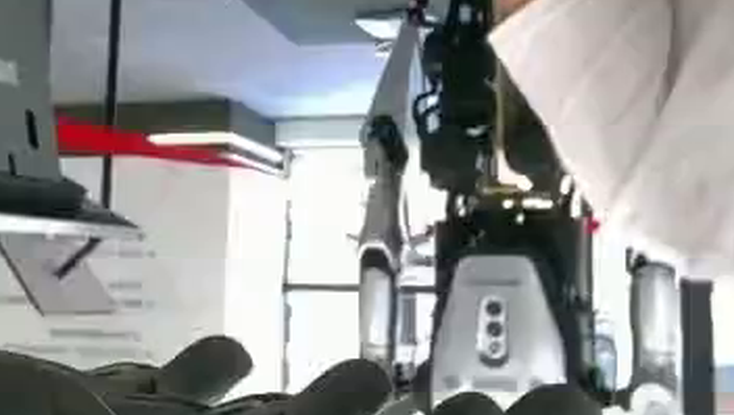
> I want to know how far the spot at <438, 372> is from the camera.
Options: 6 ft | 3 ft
6 ft
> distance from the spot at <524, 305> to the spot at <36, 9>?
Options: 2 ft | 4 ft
4 ft
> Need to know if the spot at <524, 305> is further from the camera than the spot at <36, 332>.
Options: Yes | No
No
